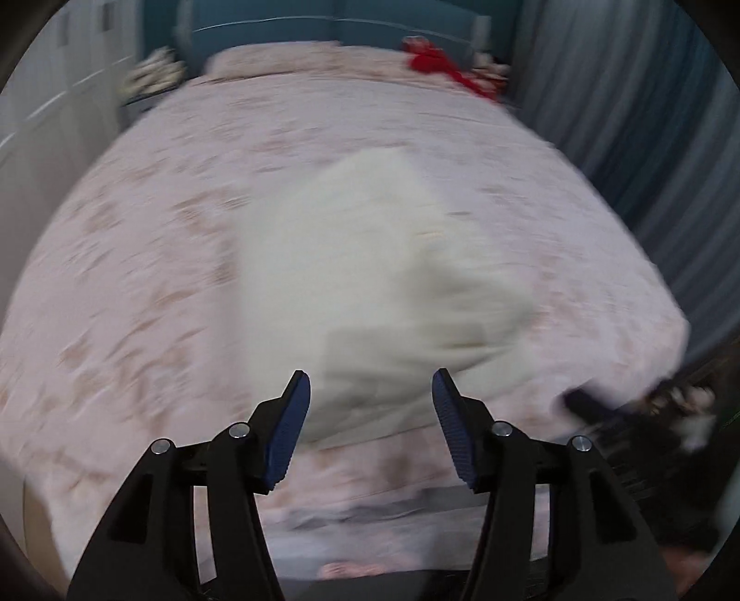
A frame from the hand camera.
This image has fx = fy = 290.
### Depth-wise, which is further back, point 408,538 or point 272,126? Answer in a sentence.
My answer is point 272,126.

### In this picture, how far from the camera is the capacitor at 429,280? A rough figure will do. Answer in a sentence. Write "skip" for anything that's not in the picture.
skip

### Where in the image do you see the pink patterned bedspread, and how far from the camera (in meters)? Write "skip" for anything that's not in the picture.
138,277, 0.30 m

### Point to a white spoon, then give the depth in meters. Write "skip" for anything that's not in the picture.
skip

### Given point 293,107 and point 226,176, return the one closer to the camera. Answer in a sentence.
It's point 226,176.

